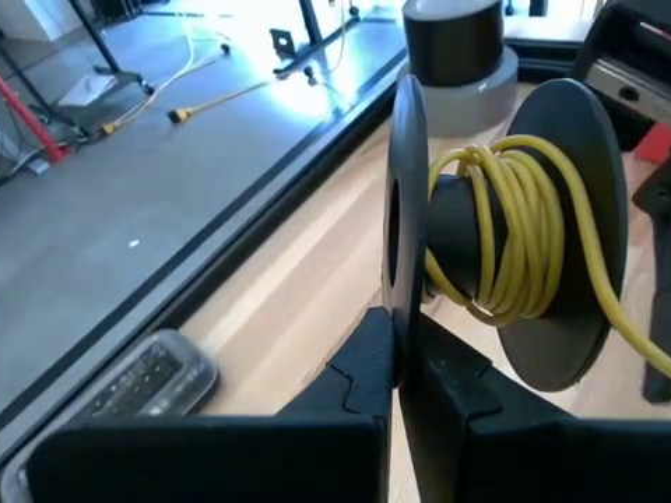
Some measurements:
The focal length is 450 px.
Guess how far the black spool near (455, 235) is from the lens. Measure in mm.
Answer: roughly 102mm
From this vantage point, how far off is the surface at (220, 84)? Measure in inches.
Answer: roughly 118.0in
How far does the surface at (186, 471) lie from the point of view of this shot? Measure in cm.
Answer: roughly 3.5cm
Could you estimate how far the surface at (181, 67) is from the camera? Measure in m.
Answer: roughly 3.263m
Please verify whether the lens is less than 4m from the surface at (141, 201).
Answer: yep
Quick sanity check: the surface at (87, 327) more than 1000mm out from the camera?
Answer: yep
